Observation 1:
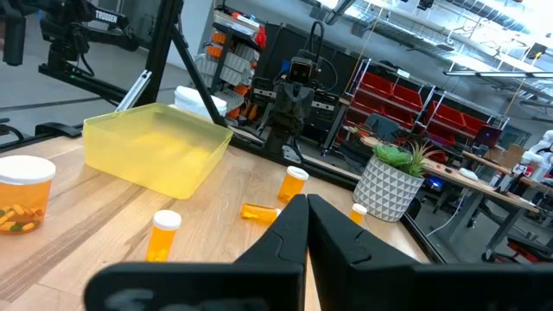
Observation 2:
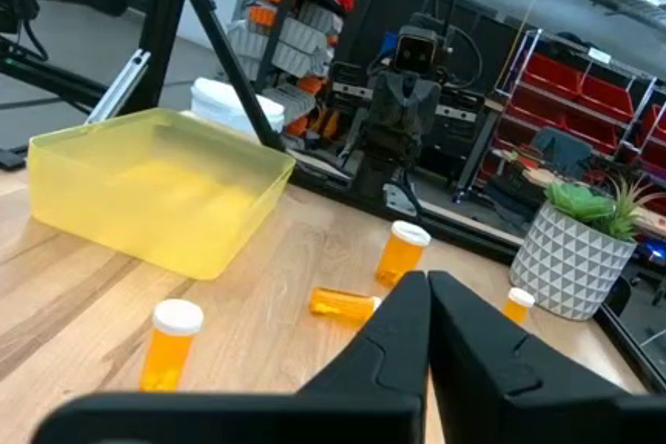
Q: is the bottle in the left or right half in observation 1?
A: left
